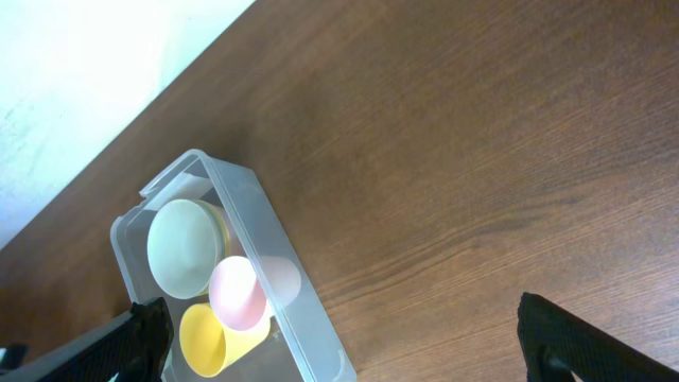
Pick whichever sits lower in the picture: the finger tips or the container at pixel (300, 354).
The container at pixel (300, 354)
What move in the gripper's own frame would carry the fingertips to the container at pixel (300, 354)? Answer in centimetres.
Left 3.4 cm, then down 19.7 cm, then forward 15.2 cm
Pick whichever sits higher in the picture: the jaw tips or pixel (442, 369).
The jaw tips
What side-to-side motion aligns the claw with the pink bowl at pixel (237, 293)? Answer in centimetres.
Left 10.2 cm
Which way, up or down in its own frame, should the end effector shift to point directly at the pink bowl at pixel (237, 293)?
Down
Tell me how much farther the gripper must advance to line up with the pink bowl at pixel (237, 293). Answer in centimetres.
20.1 cm
